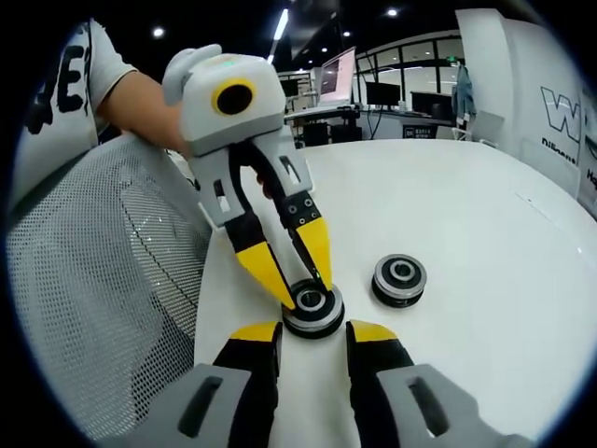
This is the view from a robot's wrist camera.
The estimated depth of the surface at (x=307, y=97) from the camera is 352.1 centimetres.
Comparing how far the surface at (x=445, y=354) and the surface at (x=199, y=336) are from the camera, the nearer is the surface at (x=445, y=354).
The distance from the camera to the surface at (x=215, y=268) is 18.9 centimetres.
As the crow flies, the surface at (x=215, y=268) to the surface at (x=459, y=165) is 54.8 centimetres.
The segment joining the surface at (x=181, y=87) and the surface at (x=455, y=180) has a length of 43.2 centimetres.
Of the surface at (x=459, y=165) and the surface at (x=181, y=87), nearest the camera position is the surface at (x=181, y=87).
